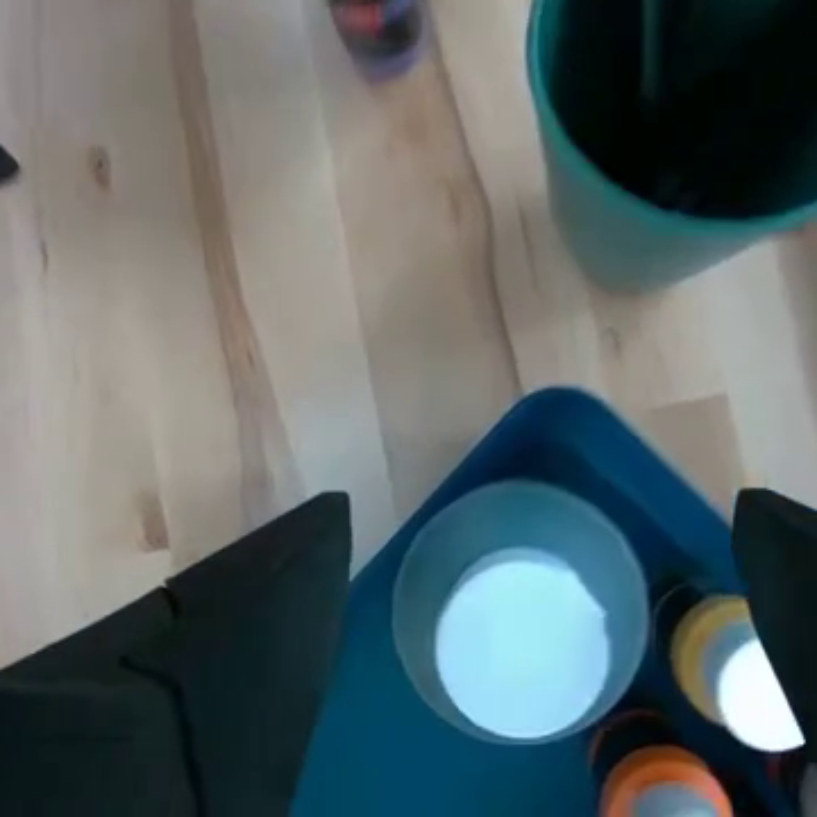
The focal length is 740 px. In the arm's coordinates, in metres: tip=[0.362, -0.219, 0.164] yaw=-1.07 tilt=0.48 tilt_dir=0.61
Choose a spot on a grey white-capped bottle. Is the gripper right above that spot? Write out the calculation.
Grey white-capped bottle: pixel (523, 613)
Going straight down, the gripper lands at: (557, 525)
Gap right in the picture ≈ -0.006 m
Gap up in the picture ≈ -0.014 m
Picture right, in the arm's axes = (cos(yaw), sin(yaw)) = (cos(-1.07), sin(-1.07)) = (0.480, -0.877)
Picture up, in the arm's axes = (-sin(yaw), cos(yaw)) = (0.877, 0.480)
Move = gap right × picture right + gap up × picture up = -0.006 × (0.480, -0.877) + (-0.014) × (0.877, 0.480) = (-0.015, -0.001) m
New position = tip + move = (0.362, -0.219) + (-0.015, -0.001) = (0.347, -0.220) m
Length of the move = √((-0.015)² + (-0.001)²) = 0.015 m
Lined up (within 0.02 m)? 0.015 < 0.02, so yes
